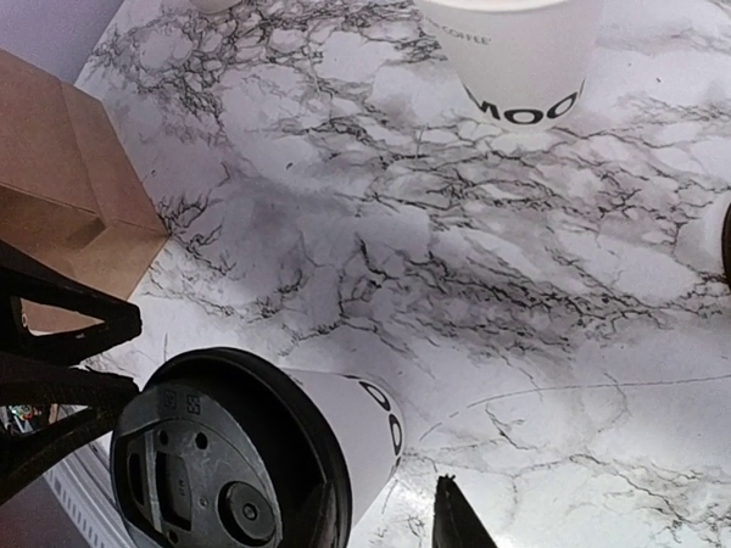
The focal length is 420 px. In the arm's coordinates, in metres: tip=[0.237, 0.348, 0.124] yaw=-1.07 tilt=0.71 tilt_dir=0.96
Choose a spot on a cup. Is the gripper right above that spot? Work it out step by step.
Cup: at (518, 54)
Going straight down, the gripper lands at: (463, 429)
Offset right in the picture ≈ 0.044 m
Offset up in the picture ≈ 0.140 m
Picture right, in the arm's axes = (cos(yaw), sin(yaw)) = (cos(-1.07), sin(-1.07)) = (0.480, -0.877)
Picture up, in the arm's axes = (-sin(yaw), cos(yaw)) = (0.877, 0.480)
Move = offset right · picture right + offset up · picture up = 0.044 · (0.480, -0.877) + 0.140 · (0.877, 0.480) = (0.144, 0.029) m
New position = tip + move = (0.237, 0.348) + (0.144, 0.029) = (0.381, 0.377) m
Length of the move = √(0.144² + 0.029²) = 0.147 m
Lined up (within 0.02 m)? 0.147 ≥ 0.02, so no
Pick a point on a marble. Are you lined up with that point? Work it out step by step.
Marble: at (526, 283)
Going straight down, the gripper lands at: (463, 429)
Offset right in the picture ≈ 0.034 m
Offset up in the picture ≈ 0.070 m
Picture right, in the arm's axes = (cos(yaw), sin(yaw)) = (cos(-1.07), sin(-1.07)) = (0.480, -0.877)
Picture up, in the arm's axes = (-sin(yaw), cos(yaw)) = (0.877, 0.480)
Move = offset right · picture right + offset up · picture up = 0.034 · (0.480, -0.877) + 0.070 · (0.877, 0.480) = (0.078, 0.004) m
New position = tip + move = (0.237, 0.348) + (0.078, 0.004) = (0.315, 0.352) m
Length of the move = √(0.078² + 0.004²) = 0.078 m
Lined up (within 0.02 m)? 0.078 ≥ 0.02, so no
